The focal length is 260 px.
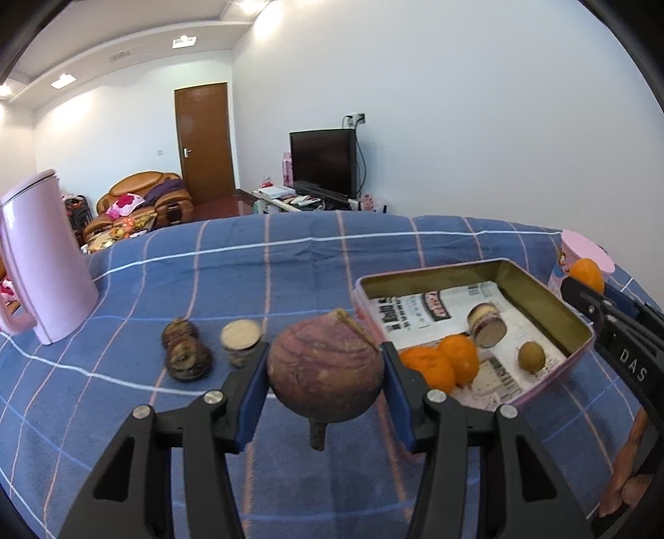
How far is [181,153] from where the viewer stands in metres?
3.152

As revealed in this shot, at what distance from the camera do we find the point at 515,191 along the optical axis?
2.569 feet

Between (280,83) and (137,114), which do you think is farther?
(137,114)

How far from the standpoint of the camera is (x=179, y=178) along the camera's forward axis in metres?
3.006

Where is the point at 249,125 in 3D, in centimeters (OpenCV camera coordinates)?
(-103.2, -216.0, 288.1)

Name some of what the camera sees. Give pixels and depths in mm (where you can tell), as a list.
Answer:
- round purple-brown root vegetable [326, 369]: 86 mm
- kiwi [531, 355]: 155 mm
- pink jug [42, 257]
- tin tray [540, 290]: 200 mm

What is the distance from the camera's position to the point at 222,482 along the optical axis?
0.043 meters

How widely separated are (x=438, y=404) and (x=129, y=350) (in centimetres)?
26.9

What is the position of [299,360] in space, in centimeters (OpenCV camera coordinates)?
(-0.9, 2.8, 8.9)

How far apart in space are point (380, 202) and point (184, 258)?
132.6 cm

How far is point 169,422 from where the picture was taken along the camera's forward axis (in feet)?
0.204

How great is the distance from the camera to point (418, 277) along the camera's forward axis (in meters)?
0.237

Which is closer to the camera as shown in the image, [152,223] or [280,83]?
[152,223]

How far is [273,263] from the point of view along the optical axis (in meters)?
0.281

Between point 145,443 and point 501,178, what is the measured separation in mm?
1217

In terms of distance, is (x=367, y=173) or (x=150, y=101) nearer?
(x=367, y=173)

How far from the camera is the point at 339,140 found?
138.2cm

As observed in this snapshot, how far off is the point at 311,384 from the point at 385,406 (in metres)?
0.104
